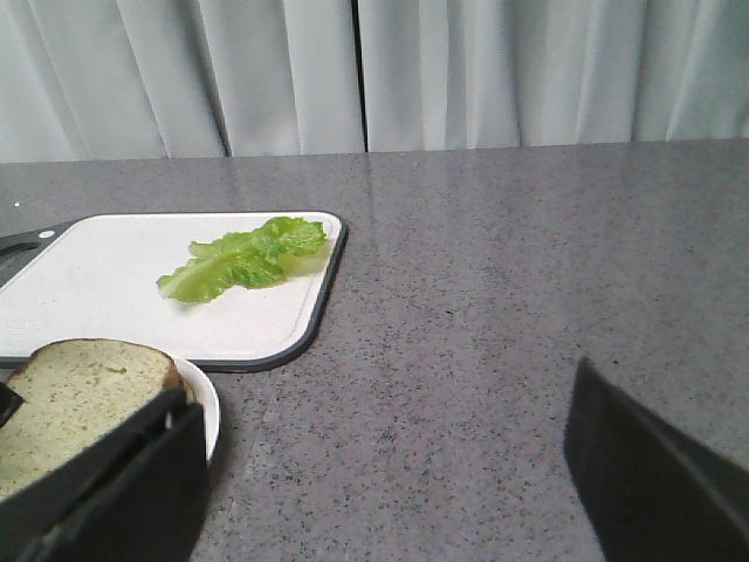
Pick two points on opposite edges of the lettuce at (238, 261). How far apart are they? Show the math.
Real span ~ 15.2 cm
Endpoints: (157, 285), (325, 236)
Span in pixels = sqrt((325 - 157)**2 + (285 - 236)**2) = 175 px
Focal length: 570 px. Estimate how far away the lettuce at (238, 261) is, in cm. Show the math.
Distance = focal length * real span / span in pixels = 570 * 15.2 / 175 = 49.5 cm
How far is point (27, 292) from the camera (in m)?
0.53
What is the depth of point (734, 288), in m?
0.46
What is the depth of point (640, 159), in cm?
68.5
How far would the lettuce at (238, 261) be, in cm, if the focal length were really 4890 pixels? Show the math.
Distance = focal length * real span / span in pixels = 4890 * 15.2 / 175 = 424.7 cm
